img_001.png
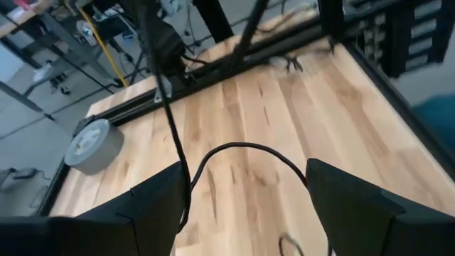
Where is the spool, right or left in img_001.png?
left

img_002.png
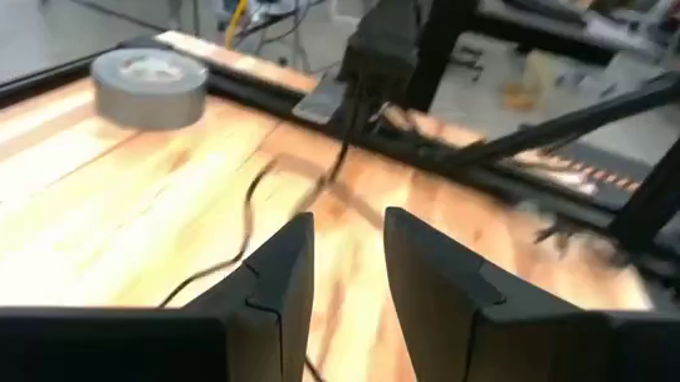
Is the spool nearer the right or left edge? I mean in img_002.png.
left

